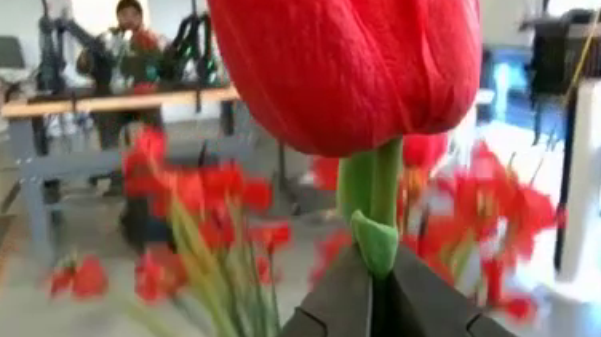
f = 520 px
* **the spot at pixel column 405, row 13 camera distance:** 89mm
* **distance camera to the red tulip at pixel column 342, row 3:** 87mm
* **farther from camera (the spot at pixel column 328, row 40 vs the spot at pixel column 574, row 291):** The spot at pixel column 574, row 291
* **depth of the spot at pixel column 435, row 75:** 90mm
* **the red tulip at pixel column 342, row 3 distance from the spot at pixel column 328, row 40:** 7mm
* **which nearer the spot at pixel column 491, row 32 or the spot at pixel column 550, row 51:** The spot at pixel column 550, row 51
